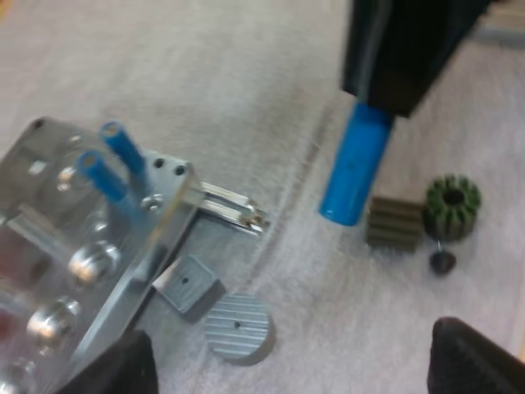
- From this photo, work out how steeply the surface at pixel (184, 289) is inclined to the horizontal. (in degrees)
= 1
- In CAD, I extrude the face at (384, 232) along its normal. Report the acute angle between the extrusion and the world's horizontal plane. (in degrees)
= 35
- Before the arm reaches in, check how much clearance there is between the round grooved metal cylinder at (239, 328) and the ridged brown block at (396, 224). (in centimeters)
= 9.6
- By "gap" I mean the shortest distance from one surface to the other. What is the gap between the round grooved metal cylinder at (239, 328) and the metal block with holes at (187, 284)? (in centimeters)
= 1.3
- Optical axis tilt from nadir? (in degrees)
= 32
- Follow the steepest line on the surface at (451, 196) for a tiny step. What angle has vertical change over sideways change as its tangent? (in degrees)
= 13
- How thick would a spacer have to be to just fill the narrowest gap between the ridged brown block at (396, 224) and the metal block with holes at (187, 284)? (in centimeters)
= 12.1
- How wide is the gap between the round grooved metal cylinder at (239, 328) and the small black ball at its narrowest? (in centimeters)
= 12.9
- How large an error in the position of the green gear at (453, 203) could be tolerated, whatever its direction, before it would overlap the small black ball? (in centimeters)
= 1.1
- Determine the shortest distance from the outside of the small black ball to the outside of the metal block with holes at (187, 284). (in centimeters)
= 16.5
